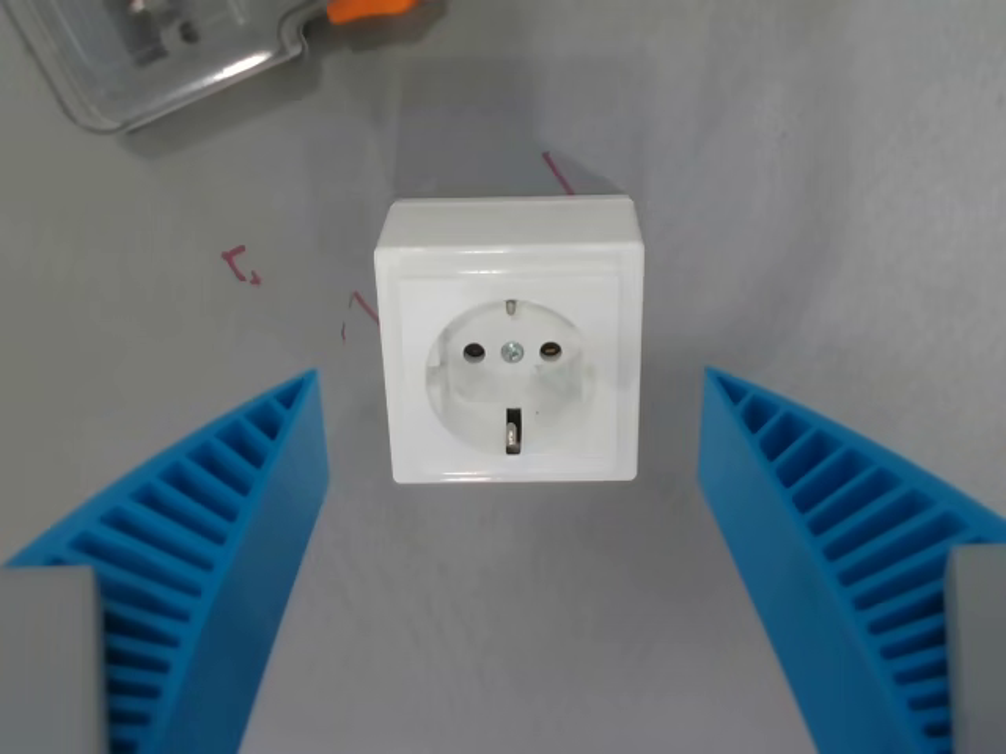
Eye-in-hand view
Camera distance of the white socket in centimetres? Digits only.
21.2
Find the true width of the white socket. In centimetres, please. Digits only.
5.9
